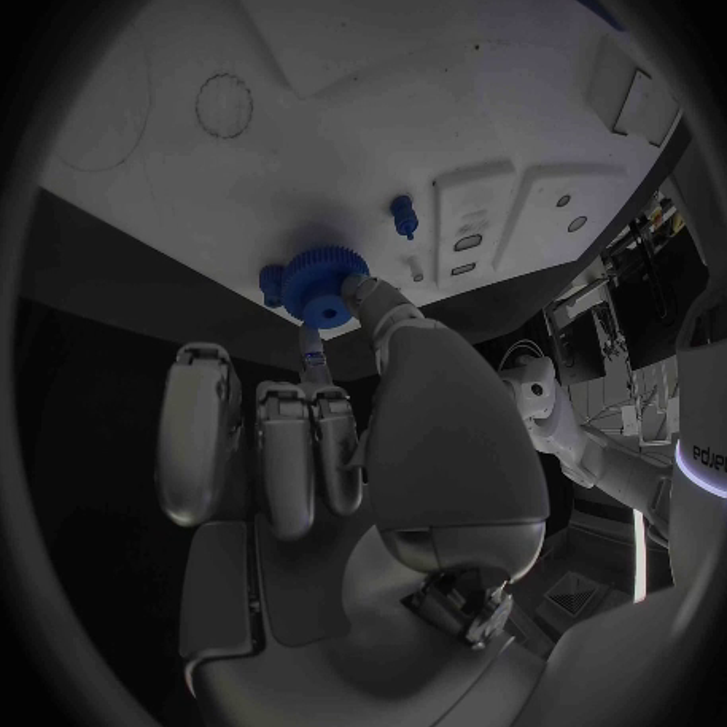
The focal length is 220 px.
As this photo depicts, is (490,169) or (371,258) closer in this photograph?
(490,169)

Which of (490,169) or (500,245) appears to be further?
(500,245)

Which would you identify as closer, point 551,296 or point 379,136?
point 379,136

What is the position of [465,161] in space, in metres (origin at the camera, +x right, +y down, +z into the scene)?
(0.057, -0.091, 0.092)

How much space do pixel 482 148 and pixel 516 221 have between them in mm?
70

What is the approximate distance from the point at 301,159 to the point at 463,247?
13.4 centimetres

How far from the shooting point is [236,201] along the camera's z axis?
0.088m

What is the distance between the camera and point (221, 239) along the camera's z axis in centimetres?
10.5

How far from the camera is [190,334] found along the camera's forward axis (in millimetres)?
190

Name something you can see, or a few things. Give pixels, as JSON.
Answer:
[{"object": "gear", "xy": [318, 282]}, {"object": "board", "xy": [385, 93]}]

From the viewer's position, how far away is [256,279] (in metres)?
0.150

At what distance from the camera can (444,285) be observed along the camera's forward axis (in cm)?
21.0

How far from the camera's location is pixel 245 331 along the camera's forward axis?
22.4cm

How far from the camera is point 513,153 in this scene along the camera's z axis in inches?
3.29

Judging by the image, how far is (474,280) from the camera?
0.721ft

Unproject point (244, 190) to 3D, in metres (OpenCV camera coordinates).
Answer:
(-0.060, -0.070, 0.084)

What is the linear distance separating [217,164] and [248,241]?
0.050 meters

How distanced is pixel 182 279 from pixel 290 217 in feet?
0.309
